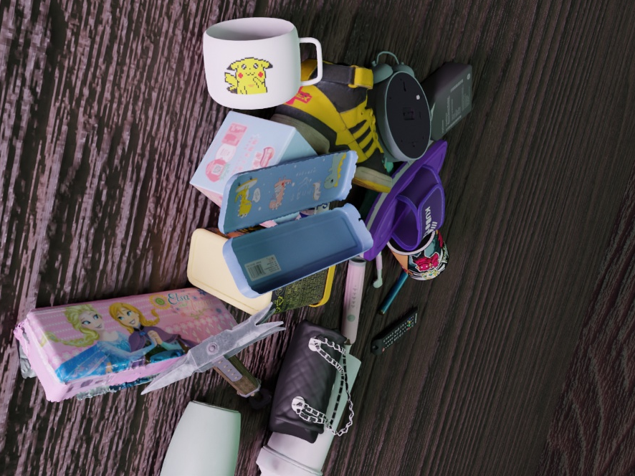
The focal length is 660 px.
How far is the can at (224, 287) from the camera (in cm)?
72.1
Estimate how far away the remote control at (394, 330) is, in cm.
119.2
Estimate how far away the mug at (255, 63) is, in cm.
64.8
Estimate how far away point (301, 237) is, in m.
0.646
